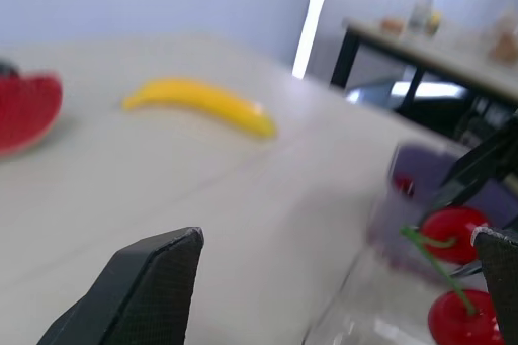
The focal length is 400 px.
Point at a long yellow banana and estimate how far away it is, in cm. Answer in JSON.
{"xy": [246, 114], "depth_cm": 50.9}
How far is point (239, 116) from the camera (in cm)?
51.0
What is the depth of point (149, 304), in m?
0.069
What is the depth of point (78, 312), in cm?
6.1
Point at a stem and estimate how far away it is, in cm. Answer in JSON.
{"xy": [406, 231], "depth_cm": 17.0}
